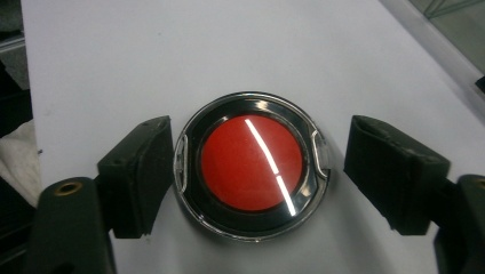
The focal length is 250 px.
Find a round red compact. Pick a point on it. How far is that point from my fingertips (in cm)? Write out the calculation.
Where the fingertips would meet: at (261, 151), depth ≈ 11.2 cm
Round red compact: at (252, 169), depth ≈ 9.8 cm
Forward = object depth - fingertip depth = 9.8 - 11.2 = -1.4 cm
Right of the fingertips ≈ -0.5 cm
Down from the fingertips ≈ 0.6 cm
Total distance = √(forward² + right² + down²) = √((-1.4)² + (-0.5)² + 0.6²) = 1.6 cm
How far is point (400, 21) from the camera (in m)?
0.14
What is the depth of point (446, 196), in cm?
6.1
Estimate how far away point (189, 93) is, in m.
0.12
